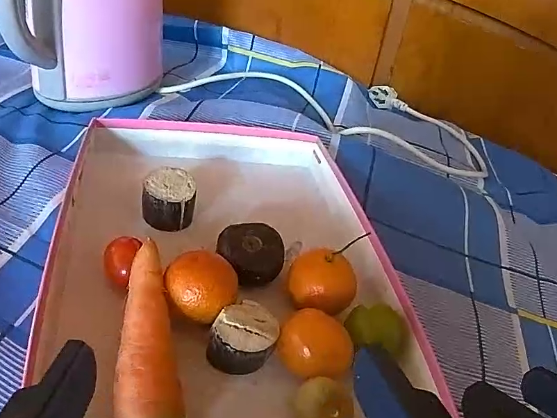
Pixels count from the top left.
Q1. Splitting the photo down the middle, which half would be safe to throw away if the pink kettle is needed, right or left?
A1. right

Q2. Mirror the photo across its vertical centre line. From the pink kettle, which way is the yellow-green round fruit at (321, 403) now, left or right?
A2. left

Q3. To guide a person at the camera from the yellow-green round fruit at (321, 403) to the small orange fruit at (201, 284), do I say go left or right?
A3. left

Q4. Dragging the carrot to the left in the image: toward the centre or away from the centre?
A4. away from the centre

